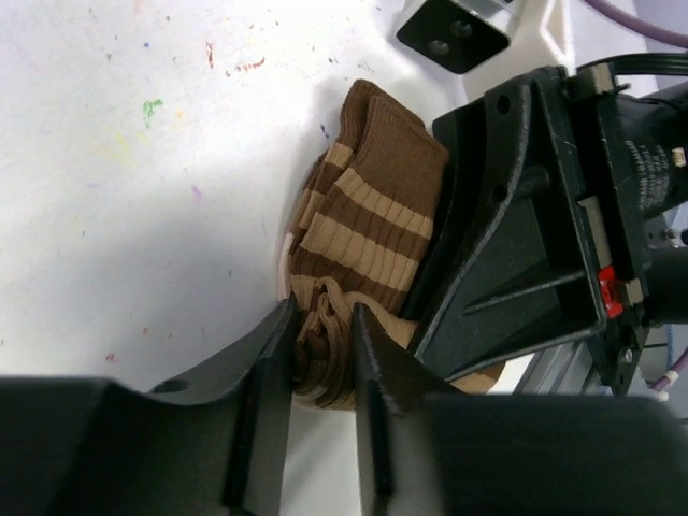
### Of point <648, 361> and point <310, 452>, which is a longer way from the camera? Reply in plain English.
In this photo, of point <648, 361> and point <310, 452>, the more distant one is point <648, 361>.

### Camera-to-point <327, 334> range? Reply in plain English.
From the lens, point <327, 334> is about 14 cm away.

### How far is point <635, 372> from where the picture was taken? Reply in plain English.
From the viewpoint of this photo, point <635, 372> is 34 cm away.

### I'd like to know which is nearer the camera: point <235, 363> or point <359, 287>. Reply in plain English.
Point <235, 363> and point <359, 287> differ in depth, and the closer of them is point <235, 363>.

